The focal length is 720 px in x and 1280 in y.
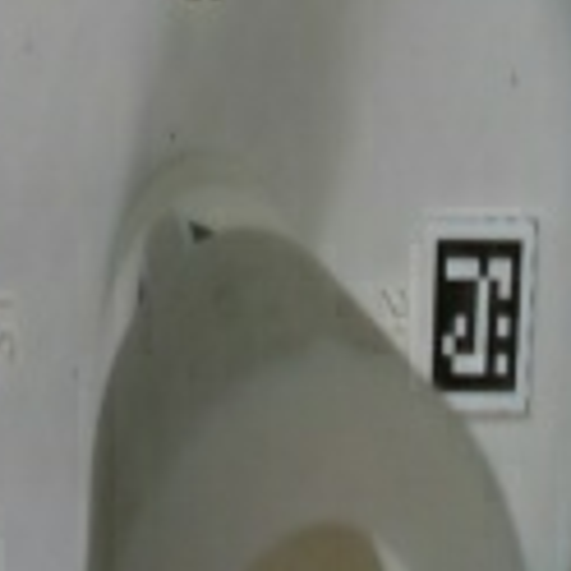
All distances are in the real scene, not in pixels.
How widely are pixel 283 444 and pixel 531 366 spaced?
125mm

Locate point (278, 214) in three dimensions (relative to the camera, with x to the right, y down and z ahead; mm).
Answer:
(-1, -9, 158)

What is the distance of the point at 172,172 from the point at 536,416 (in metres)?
0.090

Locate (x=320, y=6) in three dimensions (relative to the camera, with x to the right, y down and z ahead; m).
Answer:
(0.007, -0.034, 0.155)

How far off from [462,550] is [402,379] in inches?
0.42

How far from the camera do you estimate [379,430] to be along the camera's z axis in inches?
2.55

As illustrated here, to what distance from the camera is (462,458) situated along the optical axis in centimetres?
6.7

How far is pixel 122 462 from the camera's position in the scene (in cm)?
7.3

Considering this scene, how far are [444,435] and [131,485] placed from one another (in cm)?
2.8

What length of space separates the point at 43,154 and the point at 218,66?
0.125 ft

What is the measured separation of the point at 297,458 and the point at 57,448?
0.345ft

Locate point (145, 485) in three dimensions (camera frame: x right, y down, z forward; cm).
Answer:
(-1.2, 1.0, 6.4)

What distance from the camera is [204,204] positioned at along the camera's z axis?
14.8cm

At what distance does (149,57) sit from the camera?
5.88 inches

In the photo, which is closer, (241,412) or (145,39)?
(241,412)

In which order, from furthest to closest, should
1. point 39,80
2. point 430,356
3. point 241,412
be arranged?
point 430,356 > point 39,80 > point 241,412

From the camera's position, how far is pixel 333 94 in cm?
15.8

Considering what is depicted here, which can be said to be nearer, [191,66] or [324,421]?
[324,421]

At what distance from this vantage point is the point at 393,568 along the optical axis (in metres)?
0.070

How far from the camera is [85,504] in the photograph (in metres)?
0.158

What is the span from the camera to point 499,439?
175mm

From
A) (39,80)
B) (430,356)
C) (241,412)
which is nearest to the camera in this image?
(241,412)

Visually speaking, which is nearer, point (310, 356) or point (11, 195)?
point (310, 356)
